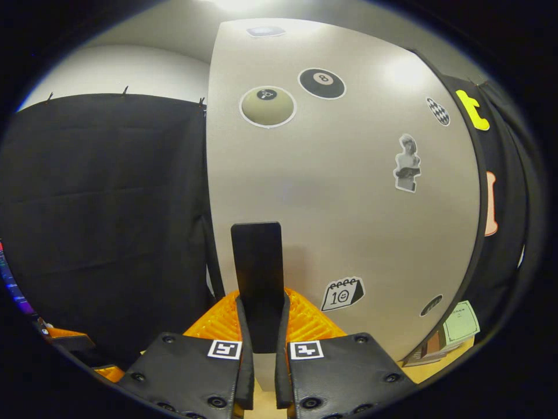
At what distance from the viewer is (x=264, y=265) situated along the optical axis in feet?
0.401

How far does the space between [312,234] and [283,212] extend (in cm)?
4.0

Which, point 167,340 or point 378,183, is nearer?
point 167,340

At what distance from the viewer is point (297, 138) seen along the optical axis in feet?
0.612

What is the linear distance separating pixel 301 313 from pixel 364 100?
28.3 centimetres

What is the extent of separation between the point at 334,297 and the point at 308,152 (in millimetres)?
191

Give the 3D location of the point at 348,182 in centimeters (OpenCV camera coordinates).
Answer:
(7.6, -3.3, 19.0)

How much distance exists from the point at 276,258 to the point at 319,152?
13.5 cm

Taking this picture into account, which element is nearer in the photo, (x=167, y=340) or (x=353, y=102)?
(x=167, y=340)

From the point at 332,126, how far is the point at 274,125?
6.8 centimetres

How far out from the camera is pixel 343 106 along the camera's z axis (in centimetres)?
19.1

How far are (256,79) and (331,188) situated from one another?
0.589 feet

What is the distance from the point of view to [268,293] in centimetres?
12.2

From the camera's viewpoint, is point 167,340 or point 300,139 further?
point 300,139

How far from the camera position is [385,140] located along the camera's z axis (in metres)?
0.193

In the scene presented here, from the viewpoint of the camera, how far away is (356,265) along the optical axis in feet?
0.632

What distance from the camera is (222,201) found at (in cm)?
18.0

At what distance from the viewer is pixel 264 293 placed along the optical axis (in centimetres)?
12.2

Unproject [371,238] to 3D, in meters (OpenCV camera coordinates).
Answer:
(0.107, 0.037, 0.193)

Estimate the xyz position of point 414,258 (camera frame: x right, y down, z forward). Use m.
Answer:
(0.189, 0.073, 0.197)

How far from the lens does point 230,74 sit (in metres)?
0.173
